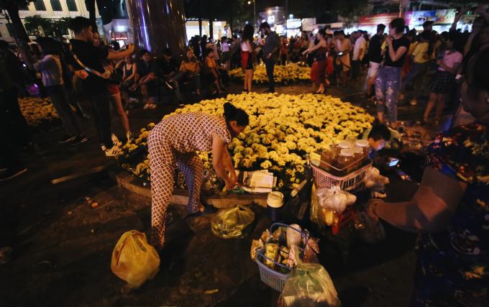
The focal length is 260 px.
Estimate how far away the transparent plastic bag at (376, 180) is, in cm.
311.1
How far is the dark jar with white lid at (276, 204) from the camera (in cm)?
319.5
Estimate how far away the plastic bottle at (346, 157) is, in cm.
275.8
